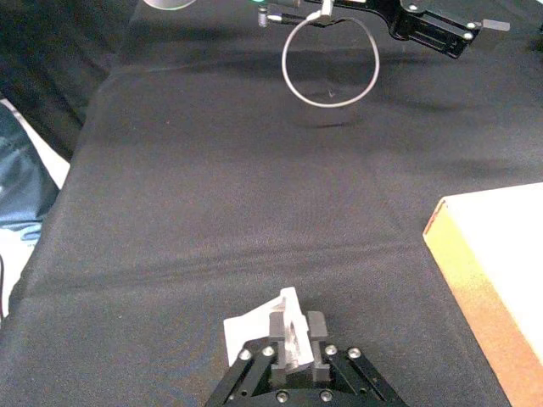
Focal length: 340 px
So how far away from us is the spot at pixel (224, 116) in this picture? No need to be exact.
323 mm

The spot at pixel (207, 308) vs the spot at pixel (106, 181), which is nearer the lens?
The spot at pixel (207, 308)

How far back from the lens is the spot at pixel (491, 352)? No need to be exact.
176 mm

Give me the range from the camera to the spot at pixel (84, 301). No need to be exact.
206 mm

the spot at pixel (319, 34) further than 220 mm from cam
Yes

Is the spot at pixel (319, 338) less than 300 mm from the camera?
Yes

